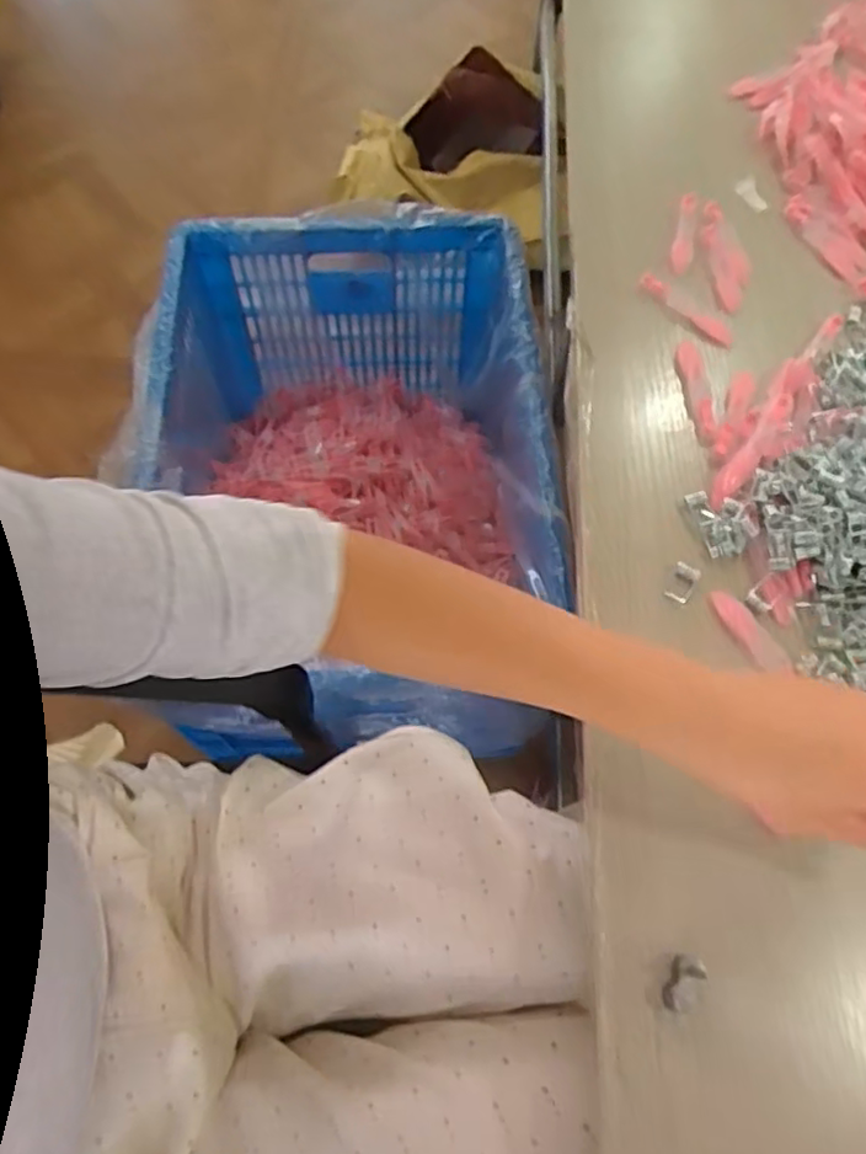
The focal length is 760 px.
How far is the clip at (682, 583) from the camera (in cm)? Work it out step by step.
Endpoints: (691, 565), (672, 603)
Actual span ≈ 2.4 cm
Span in pixels = √((691 − 672)² + (603 − 565)²) = 42 px
Depth = focal length × actual span / span in pixels = 760 × 2.4 / 42 = 43.4 cm
